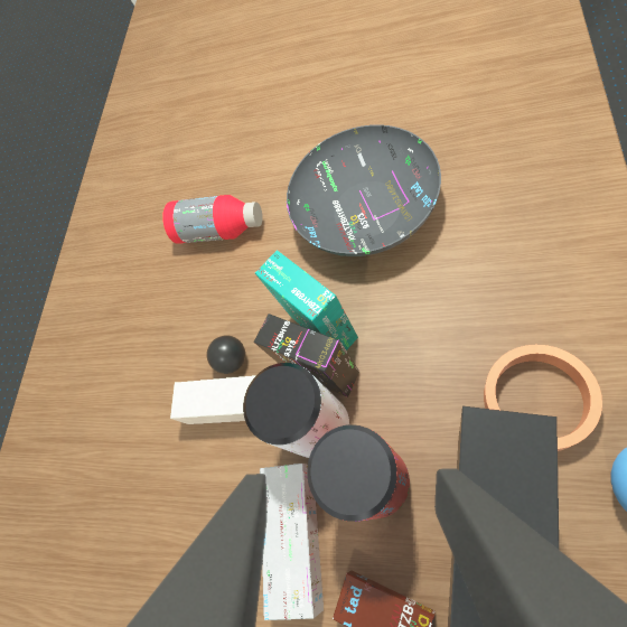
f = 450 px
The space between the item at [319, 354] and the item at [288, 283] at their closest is 0.4 centimeters.
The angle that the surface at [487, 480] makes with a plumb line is 90 deg.
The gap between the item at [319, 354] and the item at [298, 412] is 0.6 centimeters.
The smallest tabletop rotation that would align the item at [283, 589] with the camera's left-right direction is 85 deg.
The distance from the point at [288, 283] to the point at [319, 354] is 7.2 centimeters.
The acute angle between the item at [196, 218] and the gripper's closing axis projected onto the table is 6 deg.
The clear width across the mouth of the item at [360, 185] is 17.3 centimeters.
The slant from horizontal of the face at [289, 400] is 0 deg.
